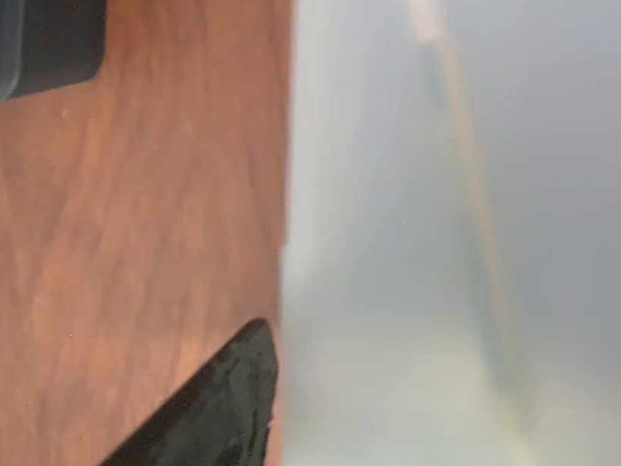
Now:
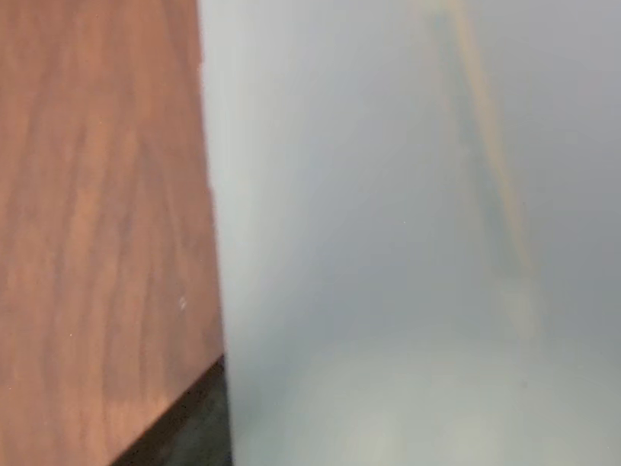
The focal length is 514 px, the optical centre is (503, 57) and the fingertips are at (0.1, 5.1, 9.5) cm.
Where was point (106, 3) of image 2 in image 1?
[207, 192]
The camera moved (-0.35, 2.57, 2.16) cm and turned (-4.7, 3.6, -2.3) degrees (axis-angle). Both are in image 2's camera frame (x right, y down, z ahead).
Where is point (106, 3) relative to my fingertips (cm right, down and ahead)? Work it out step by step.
Same point in image 1: (207, 192)
Lens distortion: small, but non-square pixels can throw off triangulation
Depth by eye: about 9.4 cm
Right of the camera = (x - centre x) * depth / focal length = (106 - 503) * 9.4 / 514 = -7.3 cm
Down from the camera = (y - centre y) * depth / focal length = (3 - 57) * 9.4 / 514 = -1.0 cm
From the fingertips = (right, down, depth) - fingertips = (-7.3, -1.0, 9.4) - (0.1, 5.1, 9.5) = (-7.4, -6.1, -0.1) cm
Between the fingers? no
